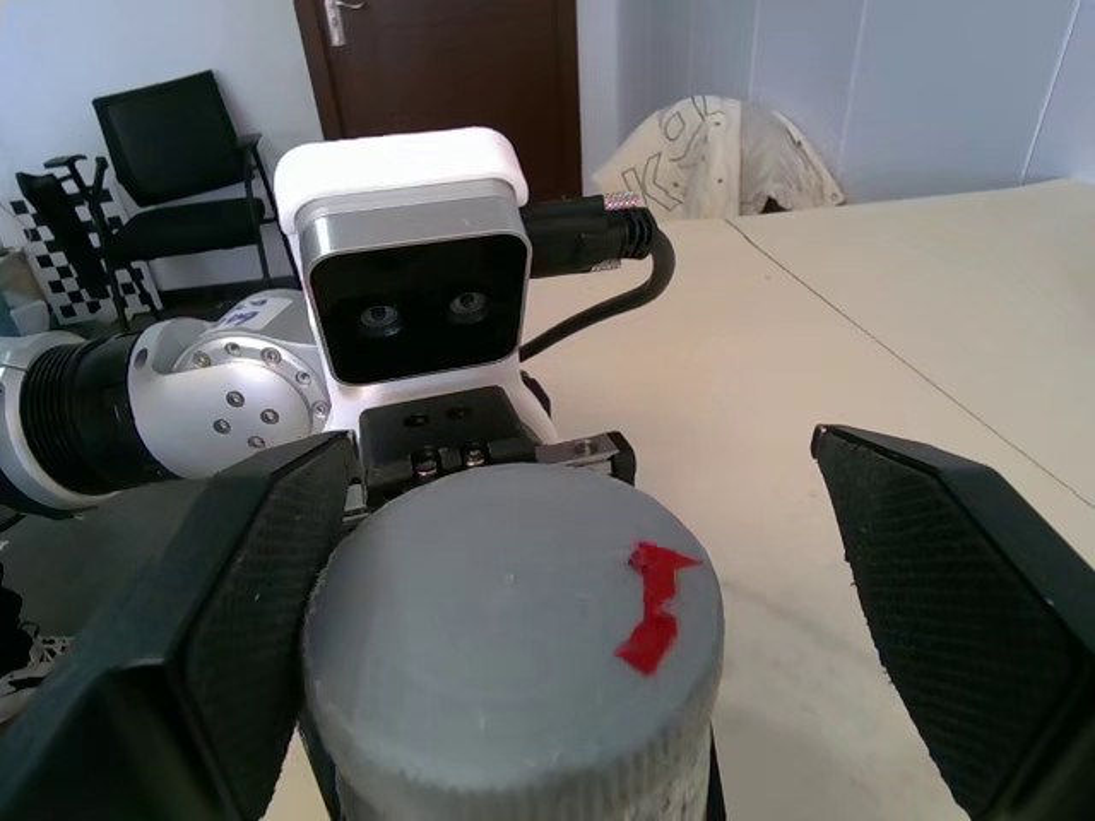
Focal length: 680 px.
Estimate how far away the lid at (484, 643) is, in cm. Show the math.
True span ≈ 4.5 cm
Endpoints: (305, 643), (724, 643)
Span in pixels = 724 - 305 = 419 px
Distance from the camera = focal length · true span / span in pixels = 680 · 4.5 / 419 = 7.3 cm
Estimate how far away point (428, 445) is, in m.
0.14
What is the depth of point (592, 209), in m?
0.15
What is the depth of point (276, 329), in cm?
22.2
